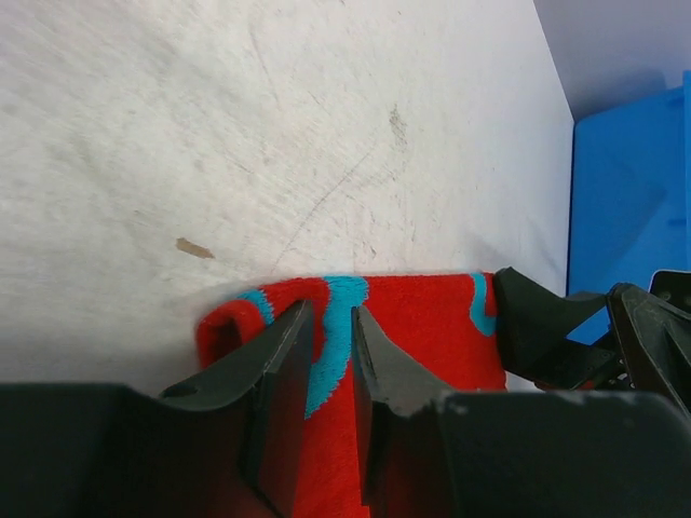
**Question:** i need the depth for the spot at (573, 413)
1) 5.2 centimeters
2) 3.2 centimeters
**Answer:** 2

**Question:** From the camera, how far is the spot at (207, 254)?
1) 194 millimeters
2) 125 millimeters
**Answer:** 2

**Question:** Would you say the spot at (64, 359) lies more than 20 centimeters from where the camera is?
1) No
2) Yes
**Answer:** 1

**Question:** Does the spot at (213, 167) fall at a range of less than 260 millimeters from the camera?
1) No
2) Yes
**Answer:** 2

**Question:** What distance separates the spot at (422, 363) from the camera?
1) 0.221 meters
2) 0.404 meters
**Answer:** 1

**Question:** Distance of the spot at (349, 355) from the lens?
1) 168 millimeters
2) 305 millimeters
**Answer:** 1

